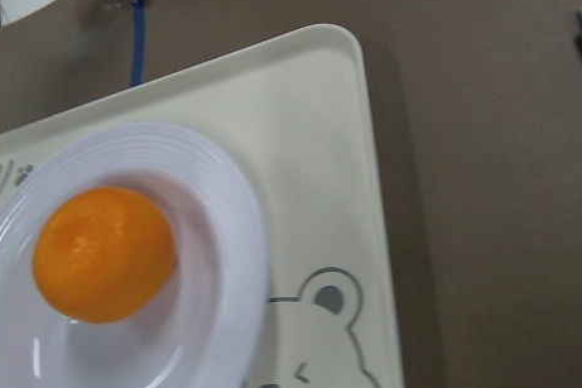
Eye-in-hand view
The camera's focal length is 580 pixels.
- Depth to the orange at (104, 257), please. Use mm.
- 312 millimetres
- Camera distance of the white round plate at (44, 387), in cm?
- 35.4 centimetres
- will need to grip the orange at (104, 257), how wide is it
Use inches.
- 3.0 inches
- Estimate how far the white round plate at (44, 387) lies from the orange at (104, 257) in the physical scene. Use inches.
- 4.2 inches
